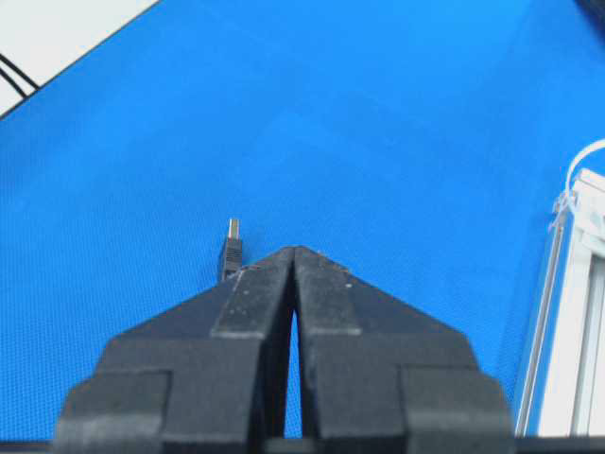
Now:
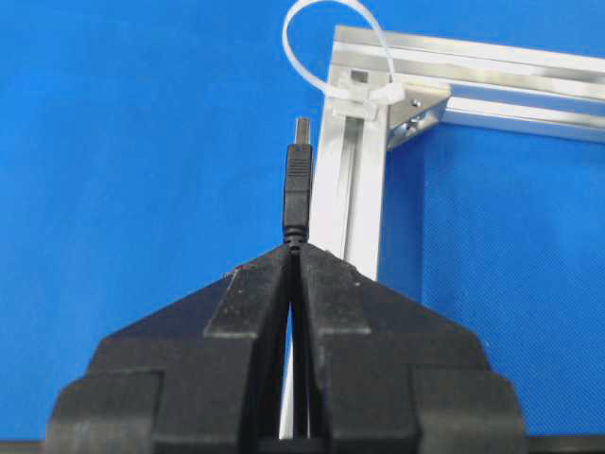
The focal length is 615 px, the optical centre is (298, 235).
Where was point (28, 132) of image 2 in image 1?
[289, 166]
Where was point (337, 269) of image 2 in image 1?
on the gripper
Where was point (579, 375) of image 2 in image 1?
out of view
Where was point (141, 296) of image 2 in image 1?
hidden
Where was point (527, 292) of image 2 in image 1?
out of view
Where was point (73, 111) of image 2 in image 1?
[331, 161]
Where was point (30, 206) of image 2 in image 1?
[282, 232]
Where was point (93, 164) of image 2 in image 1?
[342, 214]
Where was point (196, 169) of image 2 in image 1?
[435, 252]
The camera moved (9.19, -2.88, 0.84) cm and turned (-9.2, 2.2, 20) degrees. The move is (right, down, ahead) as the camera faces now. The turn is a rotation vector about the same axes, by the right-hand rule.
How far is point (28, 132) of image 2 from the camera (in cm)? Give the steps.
Same point in image 1: (289, 166)
Lens distortion: small
Without the rotation = (289, 166) rotated by (9.2, -2.2, -20) degrees = (224, 77)
Disparity in x = 224 - 28 = 196 px
Pixels from centre = 224 - 298 = -74 px
Depth = (focal length * move right - pixels from centre * move ahead) / disparity = (615 * 9.19 - (-74) * 0.84) / 196 = (5651.85 - (-62.16)) / 196 = 5714.01 / 196 = 29.2 cm
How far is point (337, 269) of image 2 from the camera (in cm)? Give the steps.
Same point in image 1: it moves with the camera, so can't triangulate
Depth ~ 11.8 cm
